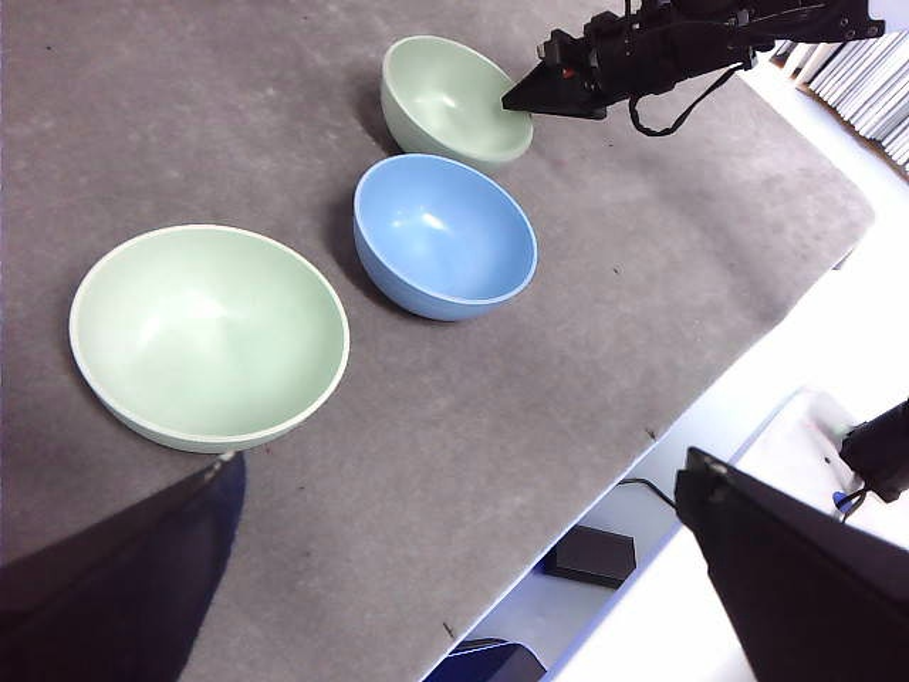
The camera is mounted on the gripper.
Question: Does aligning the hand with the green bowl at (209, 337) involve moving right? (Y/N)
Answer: N.

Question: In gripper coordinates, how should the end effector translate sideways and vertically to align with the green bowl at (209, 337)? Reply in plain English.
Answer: Move 15.4 cm left and 6.2 cm down.

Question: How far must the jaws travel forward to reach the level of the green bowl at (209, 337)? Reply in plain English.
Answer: About 25.2 cm along the axis.

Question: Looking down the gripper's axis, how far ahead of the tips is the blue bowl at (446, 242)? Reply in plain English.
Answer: 39.7 cm ahead.

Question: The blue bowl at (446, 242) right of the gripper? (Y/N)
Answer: N.

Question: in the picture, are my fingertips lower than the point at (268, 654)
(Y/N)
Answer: N.

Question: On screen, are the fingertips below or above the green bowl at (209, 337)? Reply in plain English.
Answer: The fingertips appear below the green bowl at (209, 337) in the photo.

